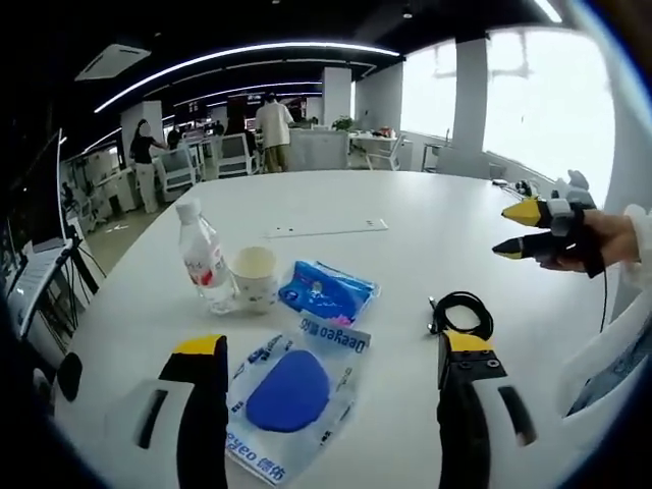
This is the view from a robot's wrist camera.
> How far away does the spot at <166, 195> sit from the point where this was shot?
Approximately 2.23 meters.
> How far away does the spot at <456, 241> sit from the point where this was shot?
Approximately 0.48 meters.
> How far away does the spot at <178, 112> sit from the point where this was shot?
Approximately 2.29 meters.
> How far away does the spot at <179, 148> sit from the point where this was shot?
Approximately 2.03 meters.
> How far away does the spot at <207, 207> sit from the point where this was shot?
Approximately 0.65 meters.
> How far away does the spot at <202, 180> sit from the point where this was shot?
Approximately 2.65 meters.
